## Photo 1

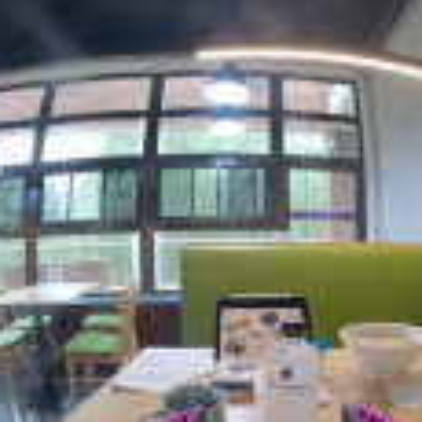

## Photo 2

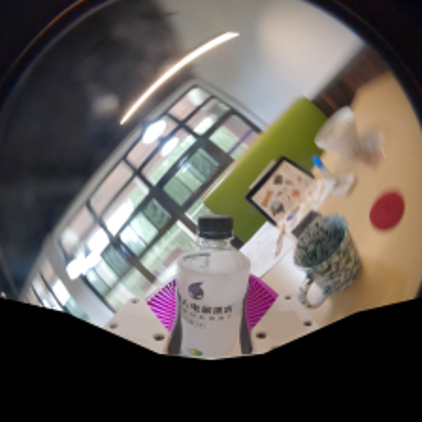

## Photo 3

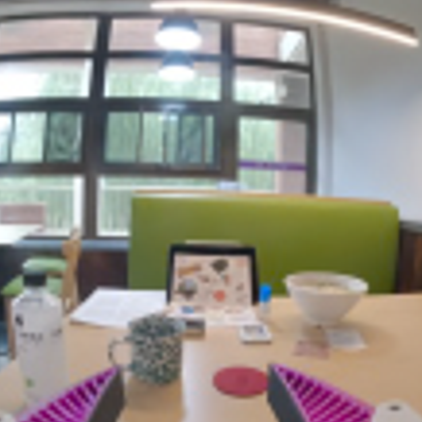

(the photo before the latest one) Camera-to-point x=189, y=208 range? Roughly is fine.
Approximately 314 centimeters.

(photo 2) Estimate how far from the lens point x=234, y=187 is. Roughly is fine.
Approximately 121 centimeters.

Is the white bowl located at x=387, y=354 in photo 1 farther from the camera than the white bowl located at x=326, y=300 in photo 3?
No.

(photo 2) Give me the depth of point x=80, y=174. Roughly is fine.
Approximately 248 centimeters.

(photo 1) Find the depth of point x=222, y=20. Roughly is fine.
Approximately 289 centimeters.

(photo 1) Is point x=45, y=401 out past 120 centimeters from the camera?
Yes.

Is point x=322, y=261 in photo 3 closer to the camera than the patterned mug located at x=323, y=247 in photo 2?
No.

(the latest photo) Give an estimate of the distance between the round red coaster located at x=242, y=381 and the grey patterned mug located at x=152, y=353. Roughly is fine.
Approximately 15 centimeters.

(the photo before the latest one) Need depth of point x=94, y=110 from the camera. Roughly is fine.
Approximately 184 centimeters.

